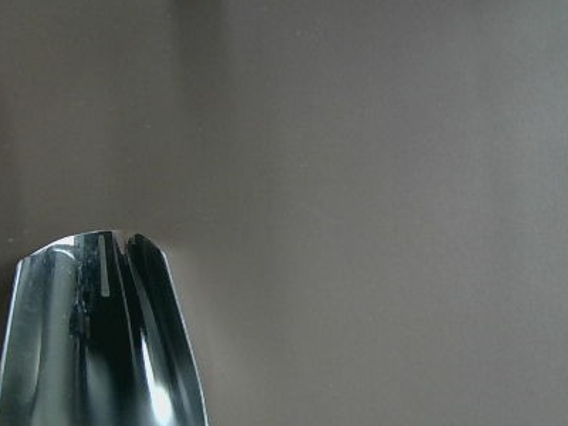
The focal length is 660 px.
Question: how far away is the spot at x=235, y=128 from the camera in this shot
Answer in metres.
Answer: It's roughly 0.337 m from the lens.

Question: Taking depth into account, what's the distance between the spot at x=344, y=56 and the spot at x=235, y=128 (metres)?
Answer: Around 0.067 m, point to point.

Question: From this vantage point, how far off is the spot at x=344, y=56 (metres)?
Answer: Roughly 0.338 m.

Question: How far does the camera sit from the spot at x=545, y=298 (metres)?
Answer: 0.336 m from the camera.

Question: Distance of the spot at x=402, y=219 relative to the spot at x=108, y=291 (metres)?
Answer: About 0.151 m, straight-line.

